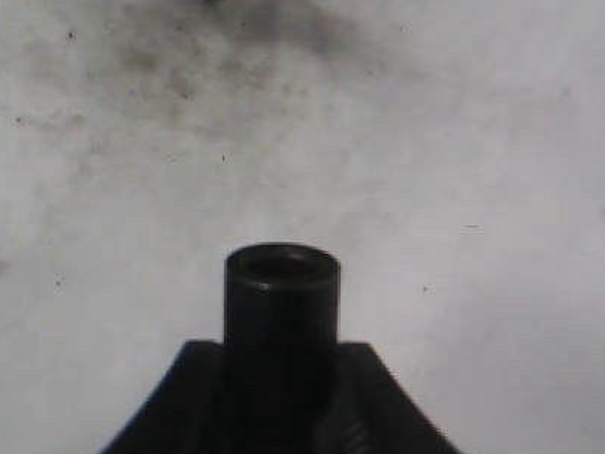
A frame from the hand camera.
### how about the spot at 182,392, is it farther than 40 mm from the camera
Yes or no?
yes

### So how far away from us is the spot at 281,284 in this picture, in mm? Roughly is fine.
~105 mm

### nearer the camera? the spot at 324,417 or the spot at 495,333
the spot at 324,417

